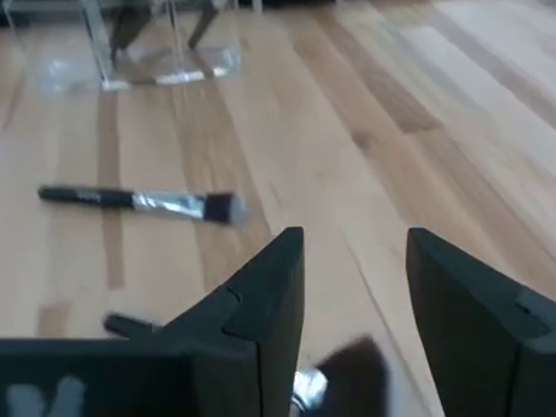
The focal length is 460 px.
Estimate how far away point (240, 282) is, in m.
0.08
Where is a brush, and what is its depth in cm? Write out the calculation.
Position in the image: (217, 209)
Edge pixels: (44, 201), (244, 209)
Size in the image = sqrt((244 - 44)^2 + (209 - 201)^2) = 200 px
Physical size: about 13.3 cm
Distance from the camera = focal length * physical size / size in the image = 460 * 13.3 / 200 = 30.6 cm
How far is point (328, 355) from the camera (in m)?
0.23
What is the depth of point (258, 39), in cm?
49.5
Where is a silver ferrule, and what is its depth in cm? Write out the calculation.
Position in the image: (183, 203)
Edge pixels: (134, 196), (203, 207)
Size in the image = sqrt((203 - 134)^2 + (207 - 196)^2) = 70 px
Physical size: about 4.6 cm
Distance from the camera = focal length * physical size / size in the image = 460 * 4.6 / 70 = 30.2 cm
